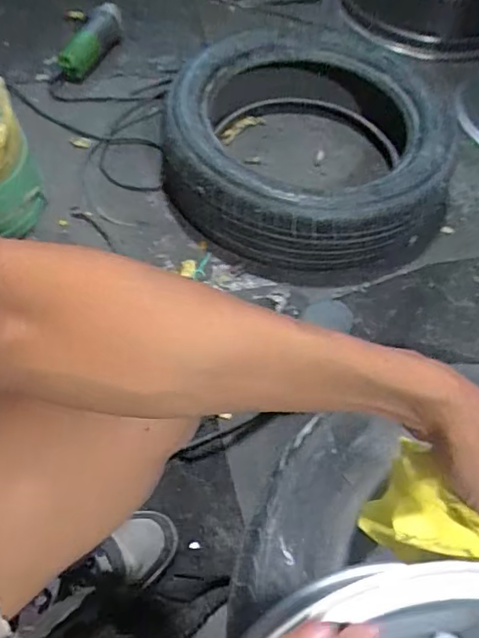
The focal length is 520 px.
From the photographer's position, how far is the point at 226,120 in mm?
1147

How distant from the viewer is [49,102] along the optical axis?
1.150 metres

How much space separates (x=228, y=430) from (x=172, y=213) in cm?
43.3

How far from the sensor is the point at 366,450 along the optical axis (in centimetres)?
56.6

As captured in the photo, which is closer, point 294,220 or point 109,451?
point 109,451

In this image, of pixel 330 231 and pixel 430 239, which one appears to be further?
pixel 430 239

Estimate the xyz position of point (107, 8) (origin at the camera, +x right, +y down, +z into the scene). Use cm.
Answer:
(-32.1, -75.5, 125.9)

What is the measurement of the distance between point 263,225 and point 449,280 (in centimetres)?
35.4

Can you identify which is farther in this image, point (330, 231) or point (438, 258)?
point (438, 258)

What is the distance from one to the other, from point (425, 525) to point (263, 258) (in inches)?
23.30

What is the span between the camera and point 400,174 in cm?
82.3

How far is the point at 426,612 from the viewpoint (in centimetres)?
32.2

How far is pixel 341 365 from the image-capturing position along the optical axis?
27.3 cm

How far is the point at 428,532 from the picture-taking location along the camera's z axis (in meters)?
0.321

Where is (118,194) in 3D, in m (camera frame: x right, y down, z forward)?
(-0.241, -0.247, 1.027)

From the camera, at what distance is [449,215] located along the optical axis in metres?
0.980

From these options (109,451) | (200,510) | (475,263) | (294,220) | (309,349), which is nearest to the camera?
(309,349)

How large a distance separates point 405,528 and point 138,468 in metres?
0.172

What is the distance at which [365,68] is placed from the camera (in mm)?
919

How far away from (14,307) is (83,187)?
87.3 centimetres

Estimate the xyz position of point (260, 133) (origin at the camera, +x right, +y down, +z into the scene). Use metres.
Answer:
(0.046, -0.411, 1.147)

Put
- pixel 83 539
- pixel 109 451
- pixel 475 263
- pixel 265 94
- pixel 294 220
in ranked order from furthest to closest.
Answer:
pixel 265 94 → pixel 475 263 → pixel 294 220 → pixel 83 539 → pixel 109 451

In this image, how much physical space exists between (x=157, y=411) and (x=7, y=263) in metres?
0.103
